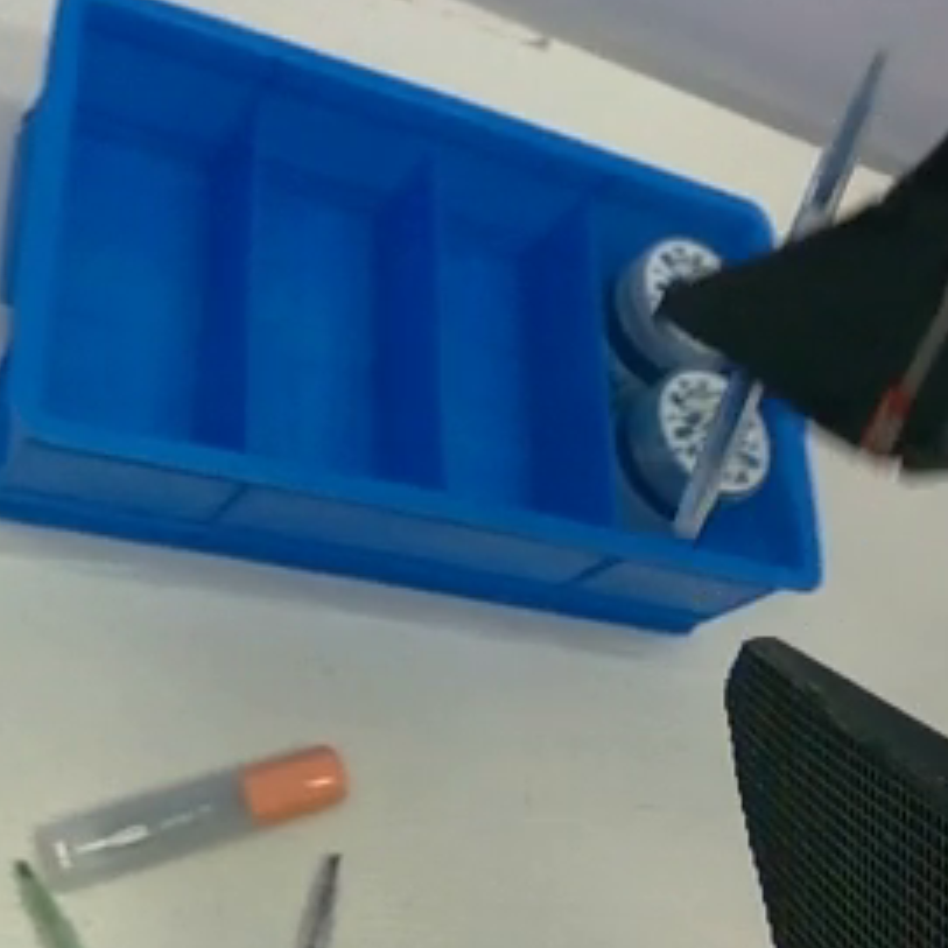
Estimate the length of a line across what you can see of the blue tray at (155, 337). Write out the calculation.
Actual size ~ 20.8 cm
Opposite edges: (381, 582), (464, 100)
Apparent size = sqrt((464 - 381)**2 + (582 - 100)**2) = 489 px
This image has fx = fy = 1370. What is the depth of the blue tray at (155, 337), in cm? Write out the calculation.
Depth = focal length * actual size / apparent size = 1370 * 20.8 / 489 = 58.3 cm
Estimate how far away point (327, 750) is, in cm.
52.3
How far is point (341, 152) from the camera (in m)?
0.60
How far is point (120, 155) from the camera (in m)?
0.59
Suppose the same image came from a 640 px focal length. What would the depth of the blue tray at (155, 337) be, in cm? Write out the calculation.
Depth = focal length * actual size / apparent size = 640 * 20.8 / 489 = 27.2 cm
